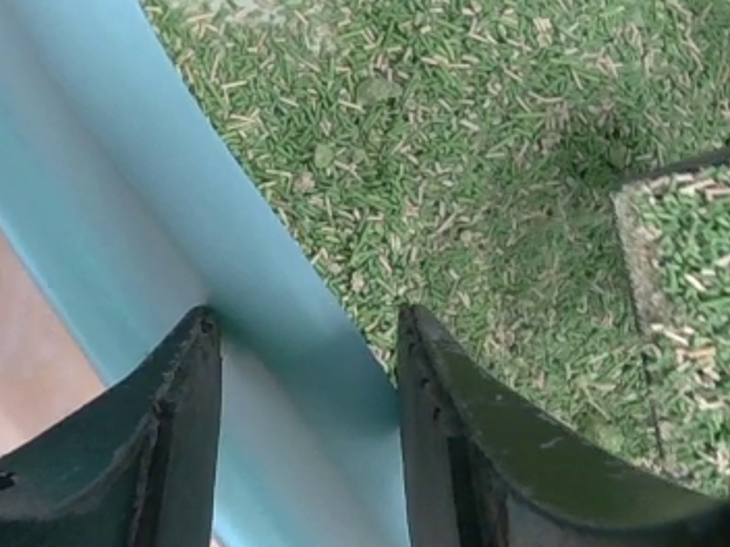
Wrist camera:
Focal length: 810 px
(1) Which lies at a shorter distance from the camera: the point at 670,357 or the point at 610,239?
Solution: the point at 670,357
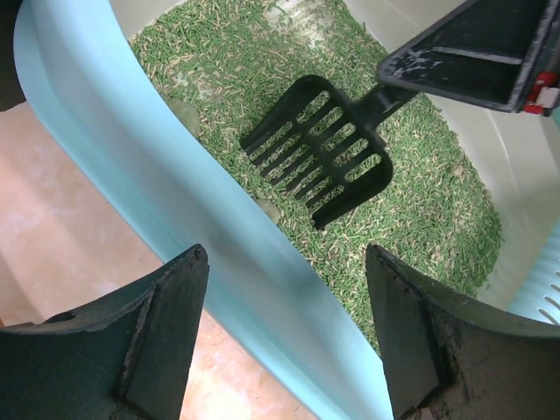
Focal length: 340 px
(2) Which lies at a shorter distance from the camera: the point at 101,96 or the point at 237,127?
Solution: the point at 101,96
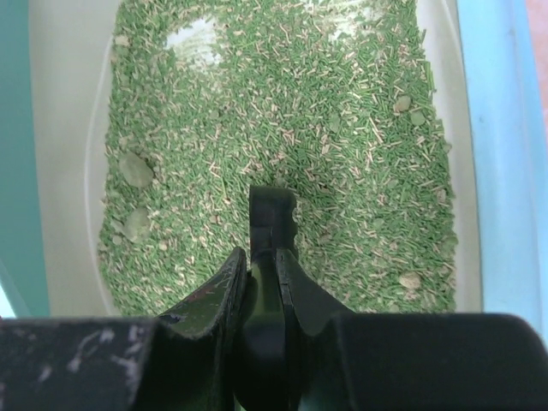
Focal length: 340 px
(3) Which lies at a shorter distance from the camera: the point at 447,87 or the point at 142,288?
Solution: the point at 447,87
